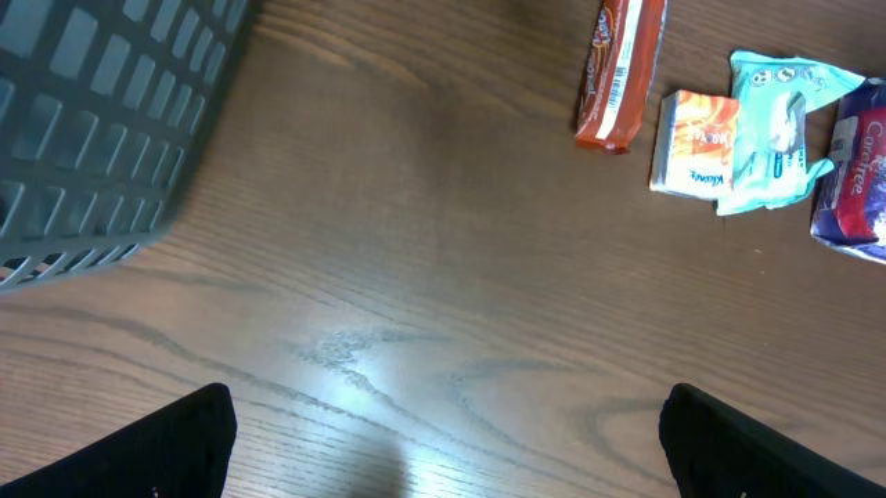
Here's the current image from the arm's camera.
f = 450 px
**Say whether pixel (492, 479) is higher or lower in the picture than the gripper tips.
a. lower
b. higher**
a.

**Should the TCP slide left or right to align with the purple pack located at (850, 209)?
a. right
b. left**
a.

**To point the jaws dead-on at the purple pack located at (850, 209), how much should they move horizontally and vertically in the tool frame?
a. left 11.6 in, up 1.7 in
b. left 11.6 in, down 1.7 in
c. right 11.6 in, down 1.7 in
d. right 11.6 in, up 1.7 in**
c.

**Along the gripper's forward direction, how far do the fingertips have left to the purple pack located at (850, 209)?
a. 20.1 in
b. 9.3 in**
b.

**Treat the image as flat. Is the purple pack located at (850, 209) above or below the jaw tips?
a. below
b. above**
b.

